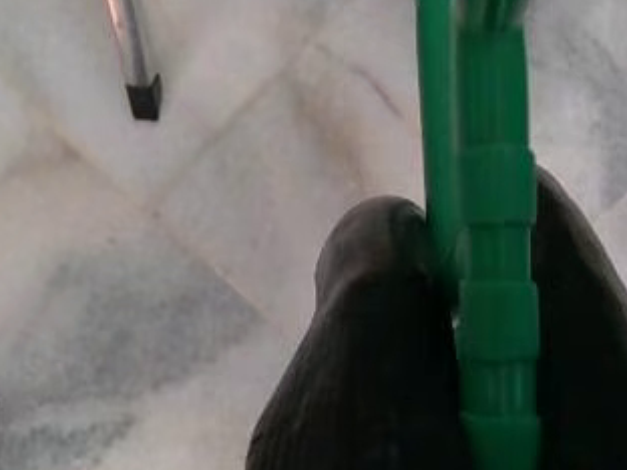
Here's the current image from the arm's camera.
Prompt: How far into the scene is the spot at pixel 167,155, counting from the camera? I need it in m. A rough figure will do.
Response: 0.69m

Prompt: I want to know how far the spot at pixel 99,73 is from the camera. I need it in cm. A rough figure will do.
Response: 71cm

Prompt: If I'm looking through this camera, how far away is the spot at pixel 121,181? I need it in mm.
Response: 692mm

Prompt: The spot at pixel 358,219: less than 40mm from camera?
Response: no

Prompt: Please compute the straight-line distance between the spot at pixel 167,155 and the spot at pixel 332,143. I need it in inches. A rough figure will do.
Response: 5in

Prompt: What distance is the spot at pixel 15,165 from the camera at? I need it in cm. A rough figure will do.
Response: 70cm

